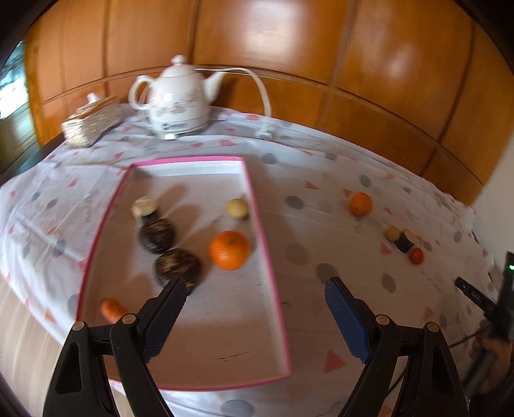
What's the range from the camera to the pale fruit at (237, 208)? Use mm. 235 mm
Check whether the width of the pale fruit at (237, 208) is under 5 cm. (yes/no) yes
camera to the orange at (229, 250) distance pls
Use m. 0.178 m
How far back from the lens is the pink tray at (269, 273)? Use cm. 17.2 cm
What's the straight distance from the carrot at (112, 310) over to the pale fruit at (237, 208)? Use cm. 17.6 cm
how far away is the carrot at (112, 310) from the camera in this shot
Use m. 0.129 m
